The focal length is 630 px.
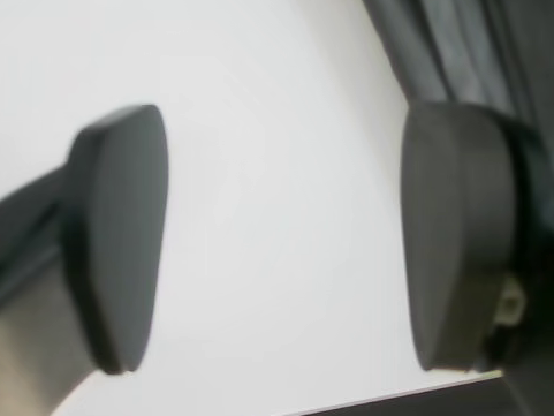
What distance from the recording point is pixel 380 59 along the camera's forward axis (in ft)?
0.559

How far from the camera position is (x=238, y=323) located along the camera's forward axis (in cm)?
22.2

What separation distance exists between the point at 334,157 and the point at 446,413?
18.50 inches

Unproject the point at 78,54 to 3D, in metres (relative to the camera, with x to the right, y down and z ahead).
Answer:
(-0.060, -0.047, 0.192)

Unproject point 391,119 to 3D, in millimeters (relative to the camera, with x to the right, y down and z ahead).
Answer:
(33, -25, 177)

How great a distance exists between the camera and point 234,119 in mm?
189

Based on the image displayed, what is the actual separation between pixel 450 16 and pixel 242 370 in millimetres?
143

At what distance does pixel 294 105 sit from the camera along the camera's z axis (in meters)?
0.181

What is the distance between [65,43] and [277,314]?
111 mm

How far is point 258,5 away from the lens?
17.2 centimetres

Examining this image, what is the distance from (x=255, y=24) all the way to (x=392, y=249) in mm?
79

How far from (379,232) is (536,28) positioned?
74 mm

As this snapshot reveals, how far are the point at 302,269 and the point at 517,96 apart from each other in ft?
0.282

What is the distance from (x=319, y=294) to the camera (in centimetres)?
20.8

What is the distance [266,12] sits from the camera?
0.565ft

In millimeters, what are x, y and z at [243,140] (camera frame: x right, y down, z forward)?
(-10, -21, 190)

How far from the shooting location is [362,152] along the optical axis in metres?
0.183

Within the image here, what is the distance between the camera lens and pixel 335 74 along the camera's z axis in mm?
175
